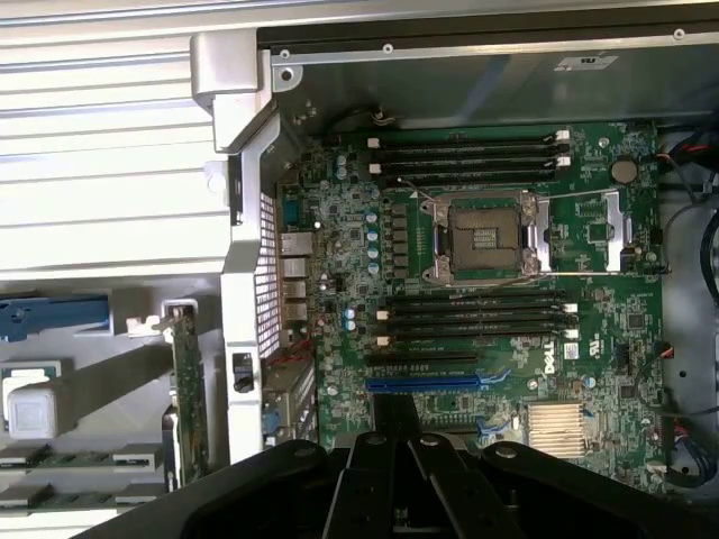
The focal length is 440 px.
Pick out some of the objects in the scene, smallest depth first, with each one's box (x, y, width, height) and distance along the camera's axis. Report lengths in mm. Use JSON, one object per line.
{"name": "blue plastic part", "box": [262, 410, 18, 26], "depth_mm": 243}
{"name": "white plastic block", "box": [8, 387, 64, 53], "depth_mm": 249}
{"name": "blue plastic part", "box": [0, 295, 109, 47], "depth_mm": 264}
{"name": "black cable", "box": [700, 212, 19, 95], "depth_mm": 343}
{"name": "black cable", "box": [668, 109, 51, 49], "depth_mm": 346}
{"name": "black cable", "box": [657, 183, 62, 12], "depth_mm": 349}
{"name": "black cable", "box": [666, 437, 51, 51], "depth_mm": 351}
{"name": "blue plastic part", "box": [282, 200, 18, 27], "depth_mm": 356}
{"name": "blue plastic part", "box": [365, 369, 146, 24], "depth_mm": 357}
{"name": "blue plastic part", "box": [477, 418, 34, 19], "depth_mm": 357}
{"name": "silver heatsink", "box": [528, 401, 57, 57], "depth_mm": 357}
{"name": "green motherboard", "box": [277, 122, 387, 370], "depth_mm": 358}

